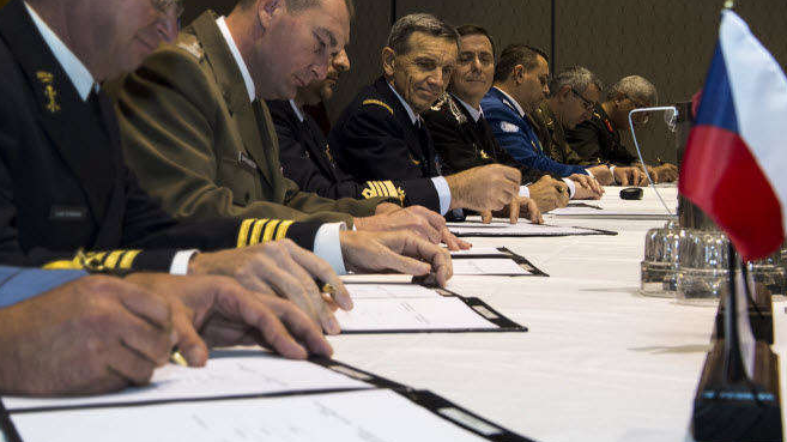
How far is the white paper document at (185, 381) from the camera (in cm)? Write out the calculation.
Edge pixels: (0, 399), (362, 376)
Real span ≈ 36.8 cm
Span in the image = √((362 − 0)² + (399 − 376)²) = 363 px
Focal length ≈ 1140 px
Distance from the camera = focal length × real span ÷ span in the image = 1140 × 36.8 ÷ 363 = 115.6 cm
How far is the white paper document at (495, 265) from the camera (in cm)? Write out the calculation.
Edge pixels: (452, 265), (534, 266)
Real span ≈ 16.1 cm
Span in the image = √((534 − 452)² + (266 − 265)²) = 82 px
Distance from the camera = focal length × real span ÷ span in the image = 1140 × 16.1 ÷ 82 = 223.8 cm
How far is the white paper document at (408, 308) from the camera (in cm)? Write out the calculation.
Edge pixels: (336, 315), (496, 315)
Real span ≈ 23.0 cm
Span in the image = 496 − 336 = 160 px
Distance from the camera = focal length × real span ÷ span in the image = 1140 × 23.0 ÷ 160 = 163.9 cm
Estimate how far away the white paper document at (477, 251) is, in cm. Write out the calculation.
Edge pixels: (449, 253), (510, 250)
Real span ≈ 13.5 cm
Span in the image = √((510 − 449)² + (253 − 250)²) = 61 px
Distance from the camera = focal length × real span ÷ span in the image = 1140 × 13.5 ÷ 61 = 252.3 cm
